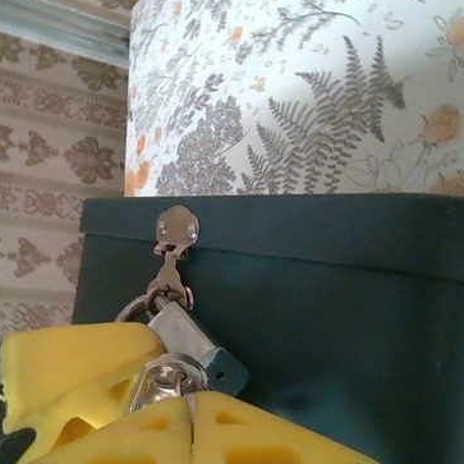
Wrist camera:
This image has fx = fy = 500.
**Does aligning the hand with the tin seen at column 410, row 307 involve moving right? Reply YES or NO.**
YES

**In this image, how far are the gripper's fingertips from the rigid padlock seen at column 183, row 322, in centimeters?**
3.9 cm

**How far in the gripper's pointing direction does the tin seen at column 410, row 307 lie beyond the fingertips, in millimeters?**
9 mm

